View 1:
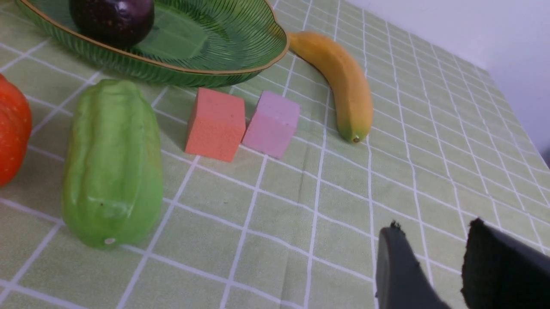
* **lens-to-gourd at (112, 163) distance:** 0.196 metres
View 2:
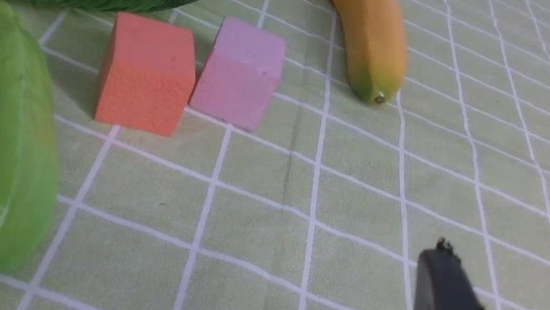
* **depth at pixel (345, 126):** 0.349 metres
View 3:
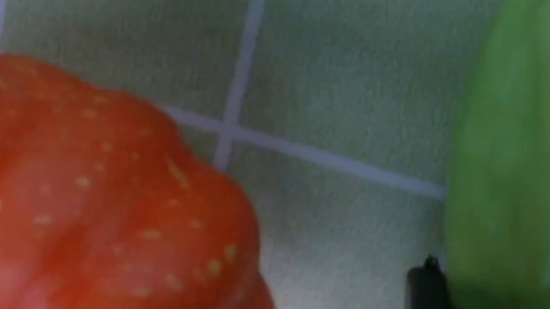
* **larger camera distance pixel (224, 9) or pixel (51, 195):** pixel (224, 9)
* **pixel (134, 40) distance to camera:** 0.136 metres
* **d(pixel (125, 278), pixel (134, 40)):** 0.060 metres
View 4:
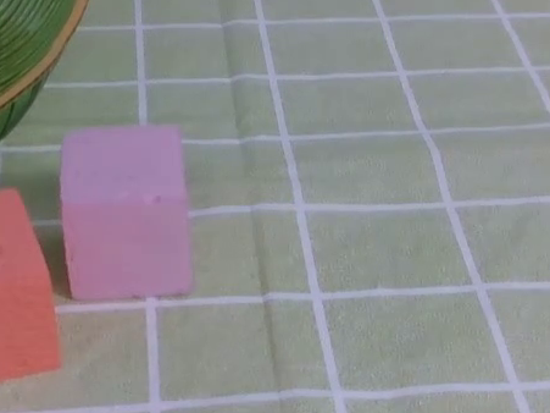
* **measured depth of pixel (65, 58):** 0.415 metres
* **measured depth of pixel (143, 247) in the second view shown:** 0.243 metres
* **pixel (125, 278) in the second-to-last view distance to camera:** 0.092 metres
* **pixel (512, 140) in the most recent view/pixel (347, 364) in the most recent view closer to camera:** pixel (347, 364) in the most recent view
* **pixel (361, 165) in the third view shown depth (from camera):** 0.132 metres
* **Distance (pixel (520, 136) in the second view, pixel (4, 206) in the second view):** 0.334 metres
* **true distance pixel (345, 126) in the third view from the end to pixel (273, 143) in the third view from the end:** 0.052 metres
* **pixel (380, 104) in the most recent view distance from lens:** 0.393 metres
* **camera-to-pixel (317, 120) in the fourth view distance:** 0.385 metres
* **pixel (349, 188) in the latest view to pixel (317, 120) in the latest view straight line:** 0.039 metres
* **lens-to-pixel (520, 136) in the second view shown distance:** 0.420 metres
